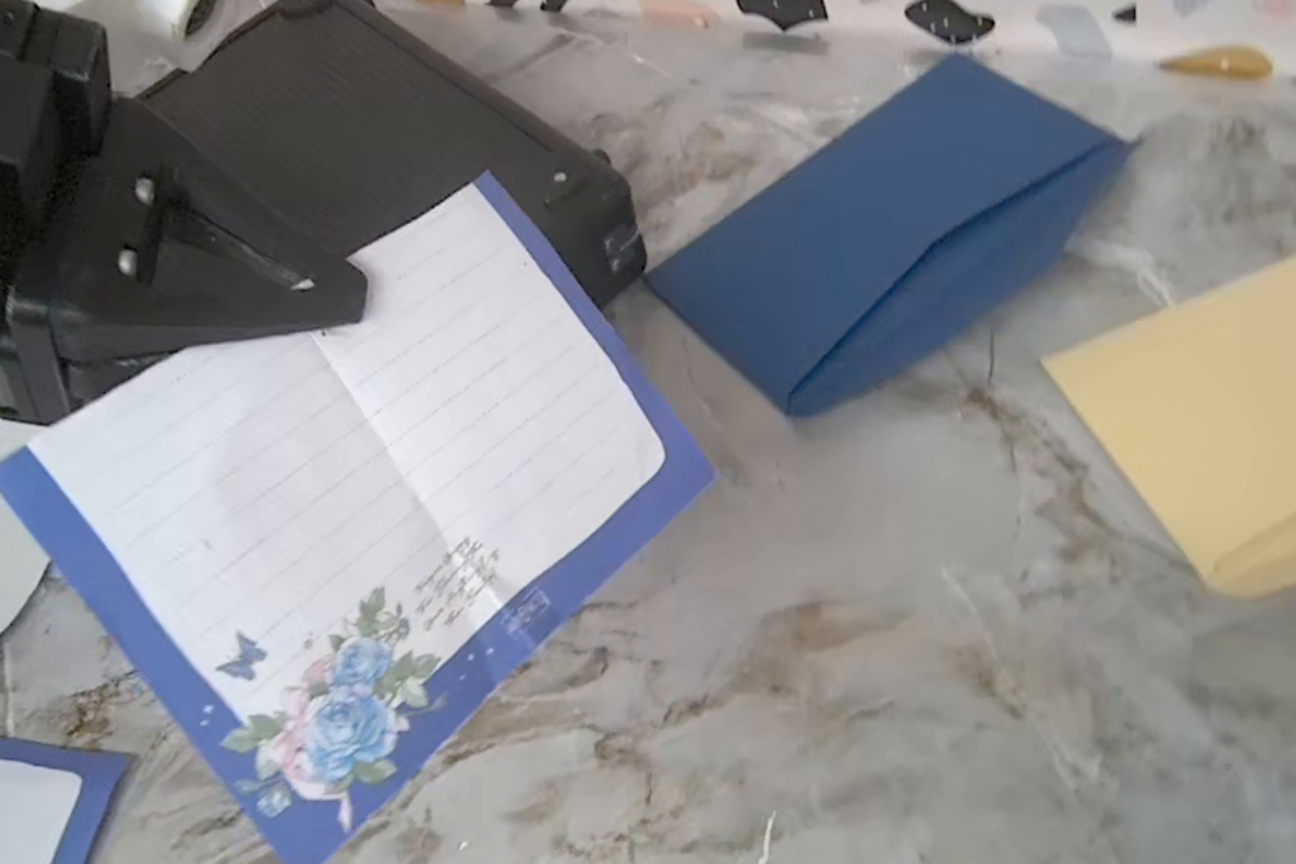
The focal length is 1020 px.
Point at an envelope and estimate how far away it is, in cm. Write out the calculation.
Position in the image: (928, 212)
Opposite edges: (727, 359), (1067, 111)
Size in pixels = sqrt((1067 - 727)**2 + (359 - 111)**2) = 421 px
Physical size ~ 21.4 cm
Depth = focal length * physical size / size in pixels = 1020 * 21.4 / 421 = 51.8 cm
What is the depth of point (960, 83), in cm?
54.3
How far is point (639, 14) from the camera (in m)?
0.658
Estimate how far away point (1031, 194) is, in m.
0.490
